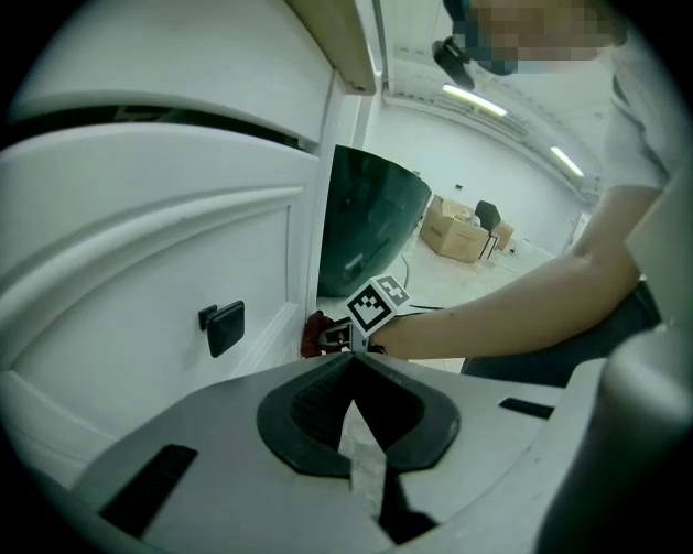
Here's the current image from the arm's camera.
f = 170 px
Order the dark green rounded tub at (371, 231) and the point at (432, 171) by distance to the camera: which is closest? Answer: the dark green rounded tub at (371, 231)
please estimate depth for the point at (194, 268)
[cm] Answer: 7.0cm
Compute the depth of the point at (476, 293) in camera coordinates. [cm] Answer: 123.8cm
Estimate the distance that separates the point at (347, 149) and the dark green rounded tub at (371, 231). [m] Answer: 0.257m
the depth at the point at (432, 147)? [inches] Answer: 113.9in
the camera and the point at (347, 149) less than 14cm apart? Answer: no
